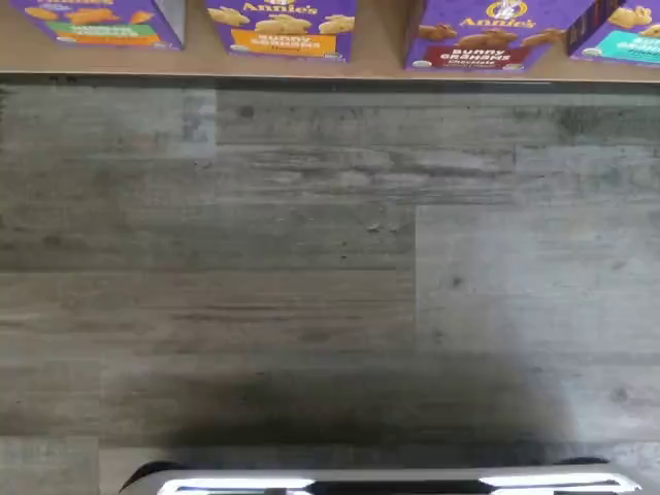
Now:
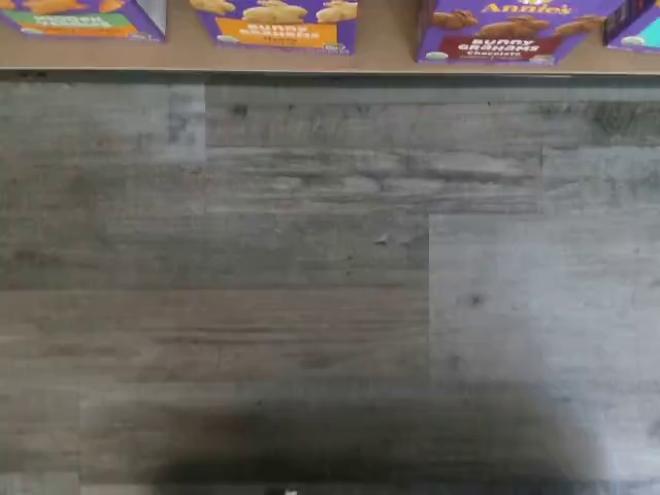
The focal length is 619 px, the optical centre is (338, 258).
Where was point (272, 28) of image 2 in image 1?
[280, 38]
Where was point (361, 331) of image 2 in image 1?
[355, 309]
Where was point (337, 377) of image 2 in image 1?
[333, 351]
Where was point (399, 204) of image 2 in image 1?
[389, 196]
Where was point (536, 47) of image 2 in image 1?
[508, 57]
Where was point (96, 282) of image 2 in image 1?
[116, 264]
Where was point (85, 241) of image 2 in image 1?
[107, 228]
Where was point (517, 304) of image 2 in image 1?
[493, 285]
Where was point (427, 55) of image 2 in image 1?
[414, 63]
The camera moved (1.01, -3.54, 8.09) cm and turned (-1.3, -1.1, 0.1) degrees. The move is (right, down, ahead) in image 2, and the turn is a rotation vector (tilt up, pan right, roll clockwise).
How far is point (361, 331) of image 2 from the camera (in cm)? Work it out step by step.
Match in image 1: (355, 309)
Lens distortion: small
Corrected for the turn = (355, 309) rotated by (1.3, 1.1, -0.1) degrees = (367, 295)
Shift in y = 295 - 331 = -36 px
Pixels from centre = 295 - 258 = 37 px
Depth = (focal length * move down - pixels from centre * move ahead) / shift = (619 * (-3.54) - 37 * 8.09) / (-36) = (-2191.26 - 299.33) / (-36) = -2490.59 / (-36) = 69.2 cm
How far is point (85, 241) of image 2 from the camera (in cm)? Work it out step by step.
Match in image 1: (107, 228)
Lens distortion: small
Corrected for the turn = (107, 228) rotated by (1.3, 1.1, -0.1) degrees = (120, 215)
Shift in x = 120 - 85 = 35 px
Pixels from centre = 120 - 338 = -218 px
Depth = (focal length * move right - pixels from centre * move ahead) / shift = (619 * 1.01 - (-218) * 8.09) / 35 = (625.19 - (-1763.62)) / 35 = 2388.81 / 35 = 68.3 cm
